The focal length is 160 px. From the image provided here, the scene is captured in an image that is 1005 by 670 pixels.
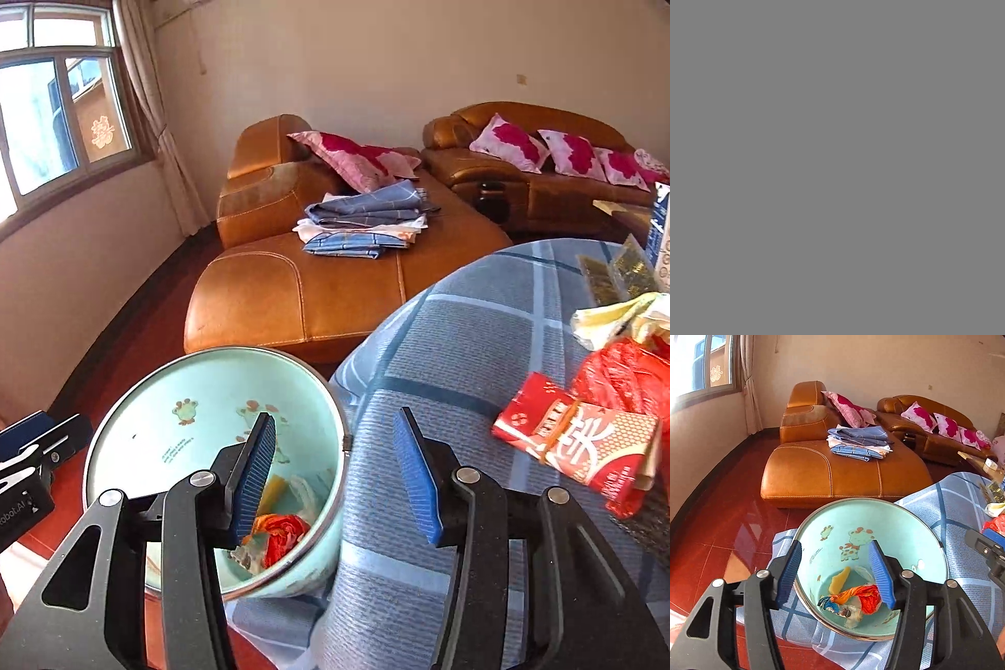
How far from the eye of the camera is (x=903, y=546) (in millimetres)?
280

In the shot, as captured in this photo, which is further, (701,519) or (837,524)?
(701,519)

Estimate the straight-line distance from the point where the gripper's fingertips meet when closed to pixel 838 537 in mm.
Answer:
178

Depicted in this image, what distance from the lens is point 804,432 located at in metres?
0.997

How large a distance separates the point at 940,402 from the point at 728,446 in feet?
11.238

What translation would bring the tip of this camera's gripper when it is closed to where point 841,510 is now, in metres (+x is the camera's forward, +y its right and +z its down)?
(0.136, 0.009, -0.023)

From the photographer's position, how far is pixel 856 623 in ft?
0.850

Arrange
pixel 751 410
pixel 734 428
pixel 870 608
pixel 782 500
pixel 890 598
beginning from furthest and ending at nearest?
pixel 751 410 → pixel 734 428 → pixel 782 500 → pixel 870 608 → pixel 890 598

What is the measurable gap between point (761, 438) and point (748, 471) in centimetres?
103.1

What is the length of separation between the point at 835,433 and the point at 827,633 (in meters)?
0.936

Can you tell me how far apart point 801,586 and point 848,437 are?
2.834 ft

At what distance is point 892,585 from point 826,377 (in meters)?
2.610

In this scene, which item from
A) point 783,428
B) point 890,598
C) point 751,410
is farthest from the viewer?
point 751,410

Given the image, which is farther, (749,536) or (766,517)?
(766,517)

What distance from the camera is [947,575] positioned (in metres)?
0.164

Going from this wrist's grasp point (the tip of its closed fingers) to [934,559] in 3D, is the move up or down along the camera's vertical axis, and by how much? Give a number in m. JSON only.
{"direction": "down", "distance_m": 0.052}

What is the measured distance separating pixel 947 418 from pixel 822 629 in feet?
9.202

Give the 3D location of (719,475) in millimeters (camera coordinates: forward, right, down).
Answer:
(1372, -1284, -293)

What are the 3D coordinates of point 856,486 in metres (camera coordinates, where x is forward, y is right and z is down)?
(0.772, 0.092, -0.077)

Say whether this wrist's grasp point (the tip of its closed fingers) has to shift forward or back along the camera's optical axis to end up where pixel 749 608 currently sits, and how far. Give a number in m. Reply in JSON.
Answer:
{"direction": "back", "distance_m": 0.082}

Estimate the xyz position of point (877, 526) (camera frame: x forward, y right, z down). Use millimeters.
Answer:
(297, 77, 45)

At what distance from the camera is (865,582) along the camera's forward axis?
1.126 feet

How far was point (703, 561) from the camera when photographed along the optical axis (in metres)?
0.671

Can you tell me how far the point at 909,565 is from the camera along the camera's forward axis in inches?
10.51

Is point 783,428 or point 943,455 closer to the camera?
point 783,428

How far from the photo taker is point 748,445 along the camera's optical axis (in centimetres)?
196.3

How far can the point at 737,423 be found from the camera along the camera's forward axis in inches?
65.45
